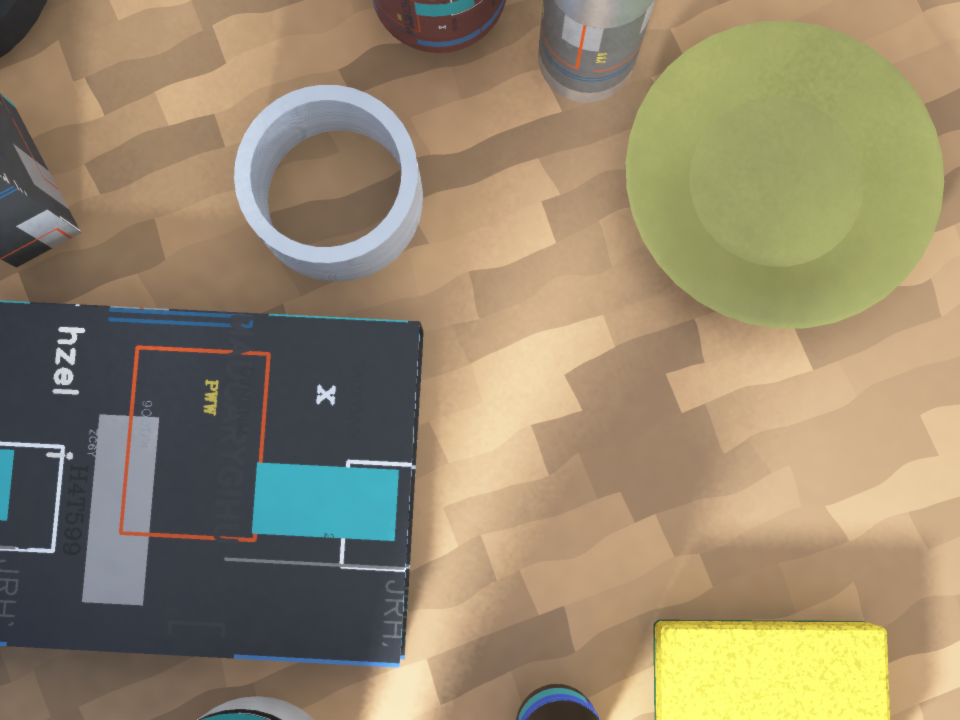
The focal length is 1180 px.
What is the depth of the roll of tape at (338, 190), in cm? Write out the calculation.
Actual size ≈ 10.1 cm
Endpoints: (270, 104), (394, 259)
Size in the image = √((394 − 270)² + (259 − 104)²) = 198 px
Distance from the camera = focal length × actual size / size in the image = 1180 × 10.1 / 198 = 60.2 cm
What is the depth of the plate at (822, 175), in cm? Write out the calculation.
Actual size ≈ 16.5 cm
Endpoints: (626, 175), (943, 175)
Size in the image = 943 − 626 = 317 px
Distance from the camera = focal length × actual size / size in the image = 1180 × 16.5 / 317 = 61.4 cm
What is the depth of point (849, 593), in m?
0.609
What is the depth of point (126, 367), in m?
0.594
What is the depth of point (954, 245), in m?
0.632
